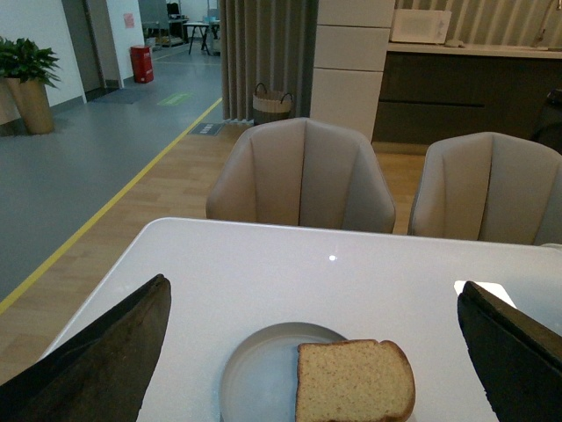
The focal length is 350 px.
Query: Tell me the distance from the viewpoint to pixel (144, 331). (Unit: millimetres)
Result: 83 millimetres
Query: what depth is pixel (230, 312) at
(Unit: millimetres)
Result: 582 millimetres
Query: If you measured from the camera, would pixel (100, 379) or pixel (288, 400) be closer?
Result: pixel (100, 379)
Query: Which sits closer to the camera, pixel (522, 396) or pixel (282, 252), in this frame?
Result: pixel (522, 396)
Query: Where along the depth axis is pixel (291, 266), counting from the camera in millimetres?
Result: 702 millimetres
